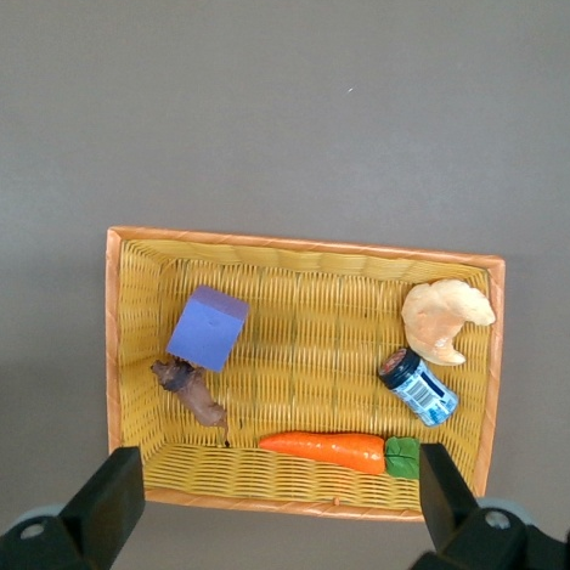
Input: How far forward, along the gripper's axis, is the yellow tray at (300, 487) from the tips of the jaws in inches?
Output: 12.8in
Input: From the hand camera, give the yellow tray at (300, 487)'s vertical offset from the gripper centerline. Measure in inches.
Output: 8.1in down
